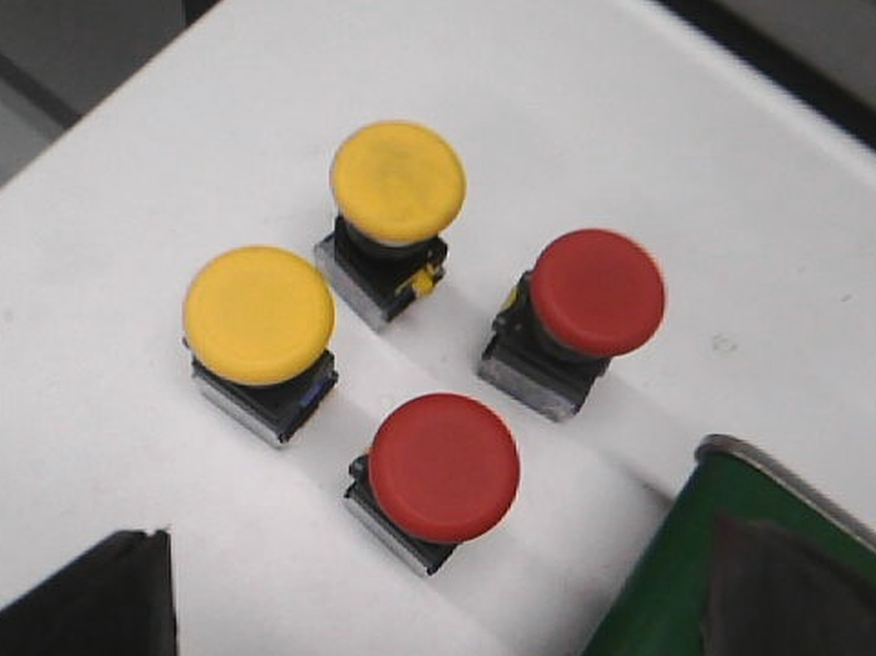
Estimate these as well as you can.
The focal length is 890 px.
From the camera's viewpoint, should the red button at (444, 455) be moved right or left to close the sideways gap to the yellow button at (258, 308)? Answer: left
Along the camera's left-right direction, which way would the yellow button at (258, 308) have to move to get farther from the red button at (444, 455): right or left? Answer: left
